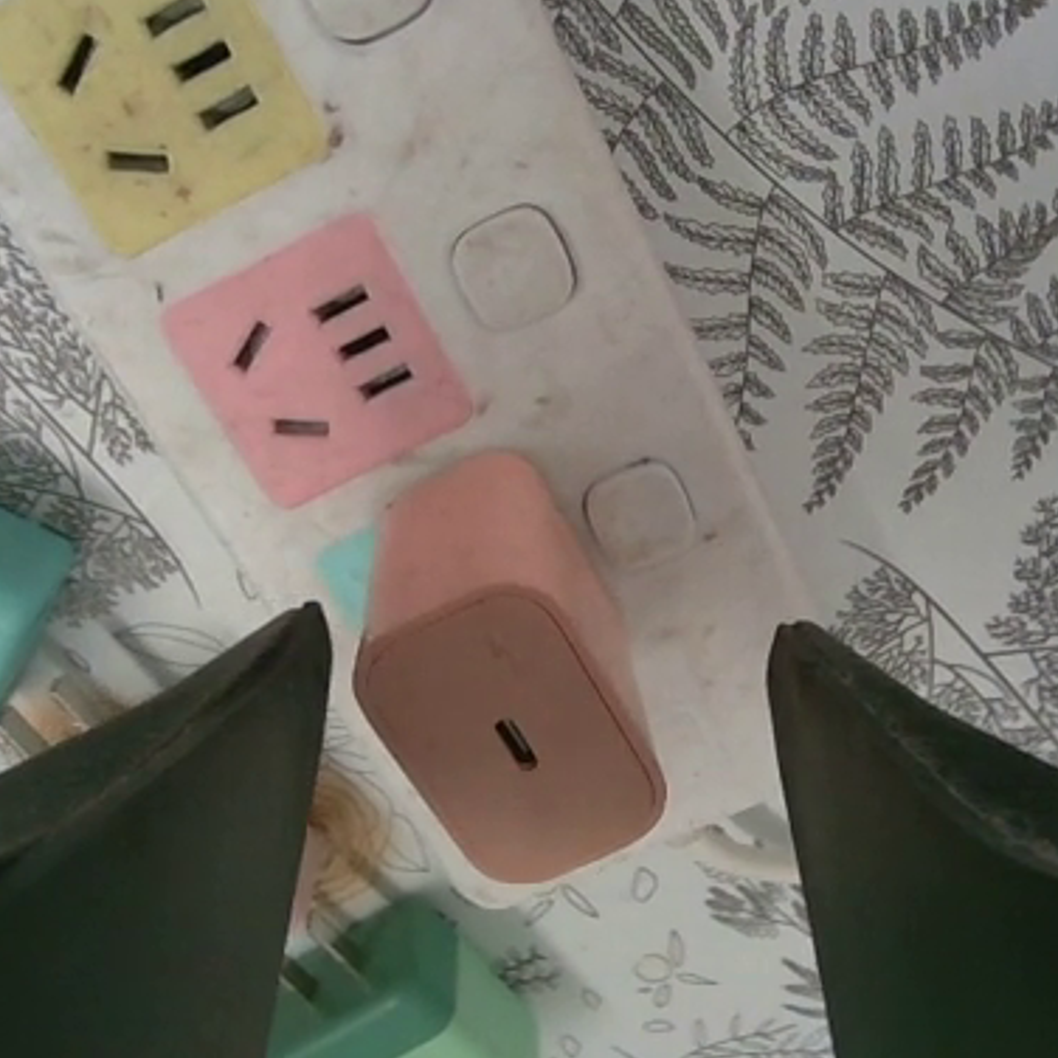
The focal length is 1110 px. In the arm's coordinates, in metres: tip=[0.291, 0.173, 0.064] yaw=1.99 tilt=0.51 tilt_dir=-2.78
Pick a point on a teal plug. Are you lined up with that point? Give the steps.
Teal plug: pixel (400, 1048)
Spot straight below the gripper: (547, 638)
Error right in the image ≈ -0.027 m
Error up in the image ≈ -0.105 m
Image right, in the arm's axes = (cos(yaw), sin(yaw)) = (cos(1.99), sin(1.99)) = (-0.407, 0.913)
Image up, in the arm's axes = (-sin(yaw), cos(yaw)) = (-0.913, -0.407)
Move = error right × image right + error up × image up = -0.027 × (-0.407, 0.913) + (-0.105) × (-0.913, -0.407) = (0.107, 0.018) m
Goal = tip + move = (0.291, 0.173) + (0.107, 0.018) = (0.398, 0.191) m
Length of the move = √(0.107² + 0.018²) = 0.109 m
Lined up (within 0.02 m)? 0.109 ≥ 0.02, so no
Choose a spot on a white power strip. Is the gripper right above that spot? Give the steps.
White power strip: pixel (457, 122)
Spot straight below the gripper: (547, 638)
Error right in the image ≈ -0.011 m
Error up in the image ≈ 0.065 m
Image right, in the arm's axes = (cos(yaw), sin(yaw)) = (cos(1.99), sin(1.99)) = (-0.407, 0.913)
Image up, in the arm's axes = (-sin(yaw), cos(yaw)) = (-0.913, -0.407)
Move = error right × image right + error up × image up = -0.011 × (-0.407, 0.913) + 0.065 × (-0.913, -0.407) = (-0.055, -0.036) m
Goal = tip + move = (0.291, 0.173) + (-0.055, -0.036) = (0.236, 0.137) m
Length of the move = √((-0.055)² + (-0.036)²) = 0.066 m
Lined up (within 0.02 m)? 0.066 ≥ 0.02, so no
